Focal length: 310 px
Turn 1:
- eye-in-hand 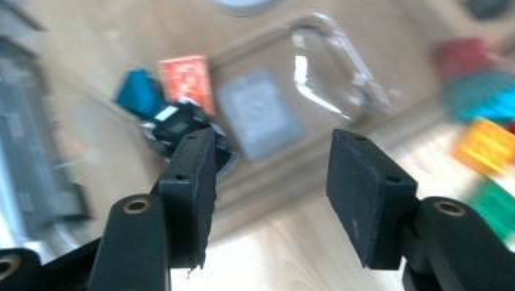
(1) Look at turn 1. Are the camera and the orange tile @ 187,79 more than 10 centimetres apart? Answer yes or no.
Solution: Yes.
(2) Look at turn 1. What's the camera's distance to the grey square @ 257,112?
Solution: About 26.2 centimetres.
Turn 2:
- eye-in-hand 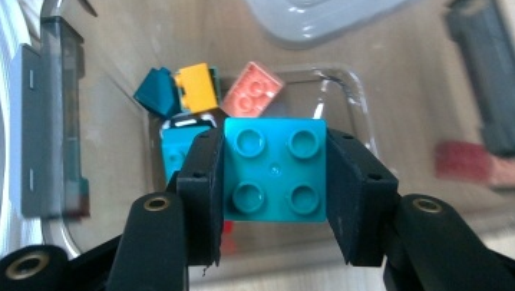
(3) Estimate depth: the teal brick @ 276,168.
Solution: About 10.5 centimetres.
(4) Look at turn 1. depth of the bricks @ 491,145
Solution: About 23.6 centimetres.
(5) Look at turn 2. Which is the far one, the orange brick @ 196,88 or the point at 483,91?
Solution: The orange brick @ 196,88.
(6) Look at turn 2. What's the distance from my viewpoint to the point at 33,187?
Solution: About 14.2 centimetres.
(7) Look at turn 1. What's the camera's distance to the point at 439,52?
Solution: About 27.5 centimetres.
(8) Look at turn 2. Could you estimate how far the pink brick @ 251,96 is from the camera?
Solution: About 25.7 centimetres.
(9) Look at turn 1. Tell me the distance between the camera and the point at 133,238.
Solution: About 5.9 centimetres.
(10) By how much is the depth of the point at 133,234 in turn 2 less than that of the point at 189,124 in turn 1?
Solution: 15.4 centimetres.
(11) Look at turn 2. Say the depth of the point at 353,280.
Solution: About 25.9 centimetres.
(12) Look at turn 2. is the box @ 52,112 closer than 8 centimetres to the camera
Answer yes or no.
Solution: No.
